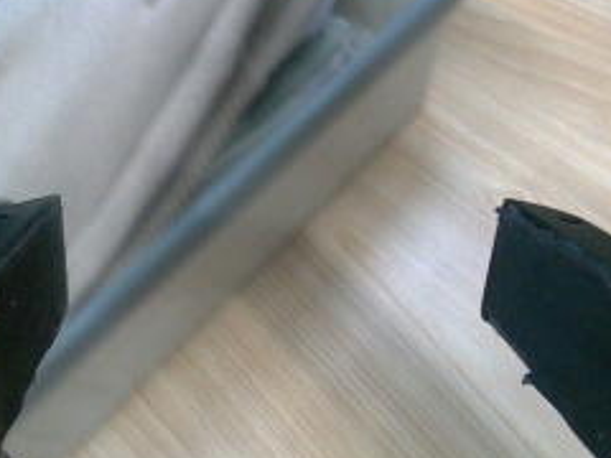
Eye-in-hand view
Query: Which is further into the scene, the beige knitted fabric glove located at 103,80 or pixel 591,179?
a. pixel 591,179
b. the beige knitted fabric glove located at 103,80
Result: a
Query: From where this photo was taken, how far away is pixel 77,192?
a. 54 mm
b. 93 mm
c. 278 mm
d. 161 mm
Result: d
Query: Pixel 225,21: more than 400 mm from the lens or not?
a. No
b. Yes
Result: a
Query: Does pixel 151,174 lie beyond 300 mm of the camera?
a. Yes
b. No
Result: b
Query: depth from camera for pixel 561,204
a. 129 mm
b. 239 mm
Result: b
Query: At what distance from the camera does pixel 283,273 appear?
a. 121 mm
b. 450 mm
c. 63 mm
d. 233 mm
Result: d
